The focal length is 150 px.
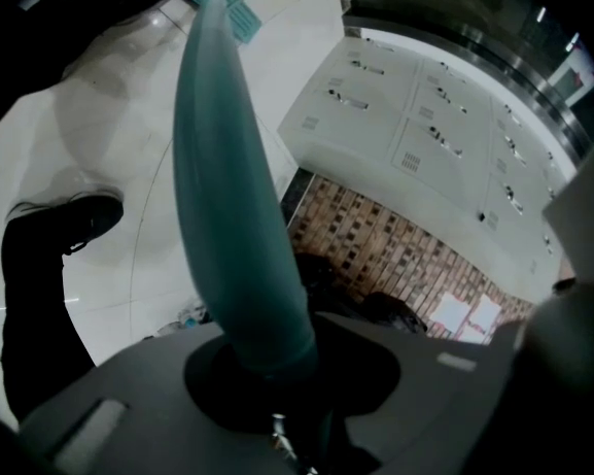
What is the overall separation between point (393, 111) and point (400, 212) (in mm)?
500

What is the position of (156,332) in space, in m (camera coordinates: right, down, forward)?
(-0.645, 0.445, 0.490)

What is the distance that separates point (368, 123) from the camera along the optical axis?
19.49 inches

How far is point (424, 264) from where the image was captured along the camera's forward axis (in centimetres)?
76.7

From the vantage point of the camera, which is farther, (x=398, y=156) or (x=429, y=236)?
(x=429, y=236)

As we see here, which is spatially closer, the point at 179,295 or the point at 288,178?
the point at 179,295

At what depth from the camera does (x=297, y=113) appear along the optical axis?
564 millimetres

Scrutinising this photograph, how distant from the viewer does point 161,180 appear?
30.9 cm

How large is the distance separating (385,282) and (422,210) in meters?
0.450

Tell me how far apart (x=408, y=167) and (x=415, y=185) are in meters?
0.069

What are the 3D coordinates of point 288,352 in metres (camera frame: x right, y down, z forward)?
(-0.003, 0.052, 0.060)

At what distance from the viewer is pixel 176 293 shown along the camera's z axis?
0.535 meters

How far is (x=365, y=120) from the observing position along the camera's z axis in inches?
19.56

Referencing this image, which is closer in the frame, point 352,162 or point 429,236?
point 352,162

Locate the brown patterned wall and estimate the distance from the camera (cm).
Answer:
[388,250], 82.8 cm

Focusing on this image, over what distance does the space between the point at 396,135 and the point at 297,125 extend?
0.391 meters

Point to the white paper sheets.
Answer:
(454,312)

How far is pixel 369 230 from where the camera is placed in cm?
86.0

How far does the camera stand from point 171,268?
46.5 centimetres
